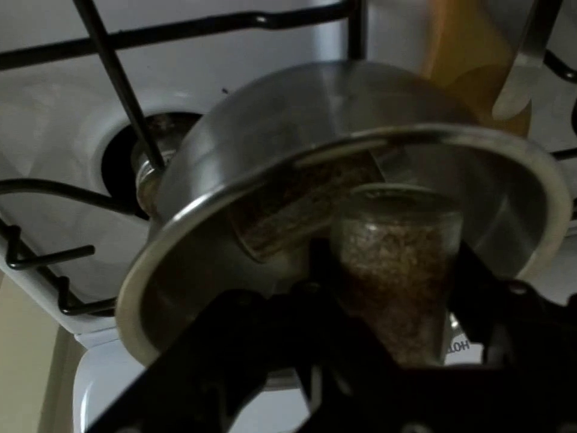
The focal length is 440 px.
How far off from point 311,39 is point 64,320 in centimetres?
29.5

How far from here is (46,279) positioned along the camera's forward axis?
1.078 feet

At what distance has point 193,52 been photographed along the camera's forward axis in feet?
0.755

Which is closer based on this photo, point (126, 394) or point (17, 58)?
point (126, 394)

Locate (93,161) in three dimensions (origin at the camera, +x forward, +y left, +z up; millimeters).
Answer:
(271, 117, 33)

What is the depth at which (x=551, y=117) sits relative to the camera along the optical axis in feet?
0.976

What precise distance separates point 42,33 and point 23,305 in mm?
465

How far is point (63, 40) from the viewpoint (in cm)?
21.3

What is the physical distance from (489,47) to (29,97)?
0.238 meters

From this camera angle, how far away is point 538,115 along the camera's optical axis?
0.296 meters

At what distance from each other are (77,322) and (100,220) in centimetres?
11.8

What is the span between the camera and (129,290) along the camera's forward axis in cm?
14.2

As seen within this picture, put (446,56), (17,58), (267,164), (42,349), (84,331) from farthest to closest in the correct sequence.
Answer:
(42,349) → (84,331) → (446,56) → (17,58) → (267,164)

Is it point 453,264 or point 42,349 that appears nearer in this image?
point 453,264

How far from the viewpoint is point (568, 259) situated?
0.384m

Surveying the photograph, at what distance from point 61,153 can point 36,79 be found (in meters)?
0.049

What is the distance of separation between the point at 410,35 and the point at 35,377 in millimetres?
518

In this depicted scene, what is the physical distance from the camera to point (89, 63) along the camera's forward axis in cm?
22.4

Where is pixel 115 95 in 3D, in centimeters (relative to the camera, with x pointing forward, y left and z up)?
(24.1, 9.3, 6.5)

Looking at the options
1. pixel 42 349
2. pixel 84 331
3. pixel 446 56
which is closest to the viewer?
pixel 446 56

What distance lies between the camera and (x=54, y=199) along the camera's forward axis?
0.284 m

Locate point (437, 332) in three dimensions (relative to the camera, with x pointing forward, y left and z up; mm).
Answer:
(140, -48, -37)

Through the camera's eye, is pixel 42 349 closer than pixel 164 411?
No
